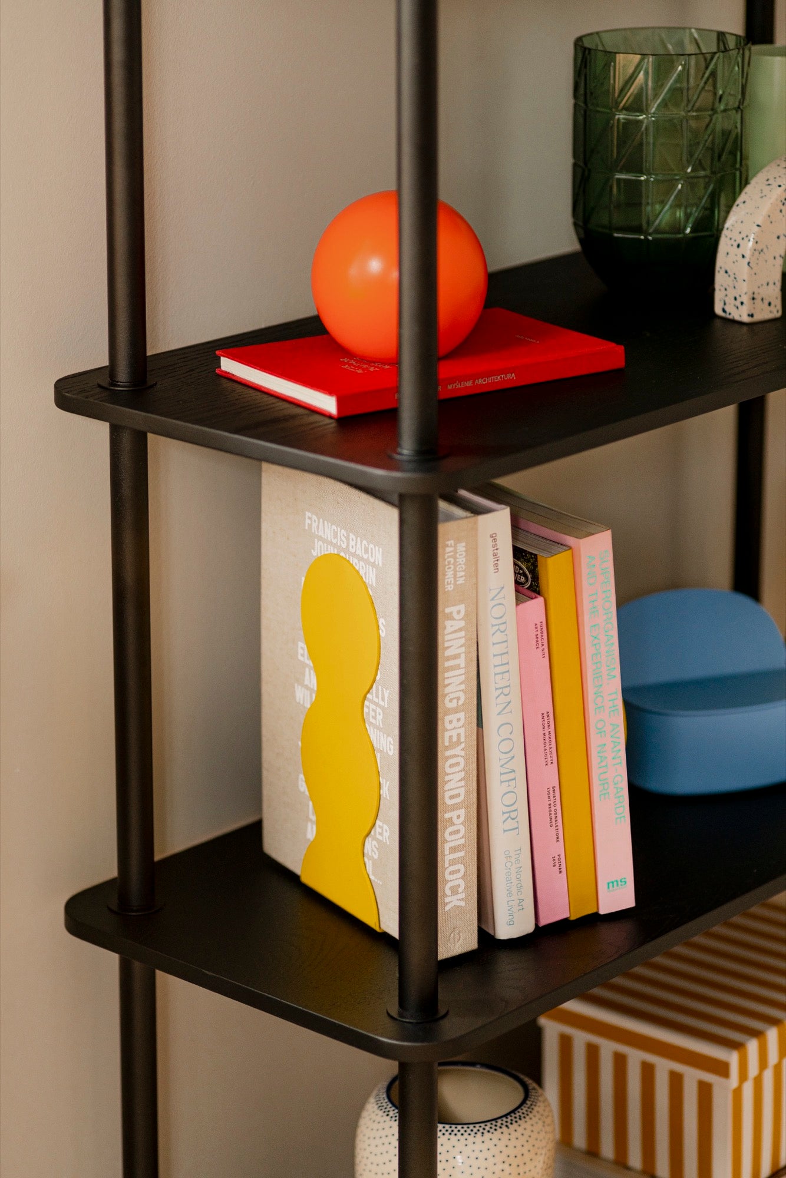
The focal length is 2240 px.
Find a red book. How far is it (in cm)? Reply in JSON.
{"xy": [457, 371], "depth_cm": 140.2}
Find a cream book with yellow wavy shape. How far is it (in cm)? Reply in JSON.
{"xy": [293, 682], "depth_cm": 153.0}
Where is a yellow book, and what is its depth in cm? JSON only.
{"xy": [569, 704], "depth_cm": 147.0}
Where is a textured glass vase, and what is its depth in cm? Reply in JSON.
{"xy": [655, 151], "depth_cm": 162.2}
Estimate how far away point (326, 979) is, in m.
1.432
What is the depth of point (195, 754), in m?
1.641
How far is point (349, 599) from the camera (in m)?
1.434
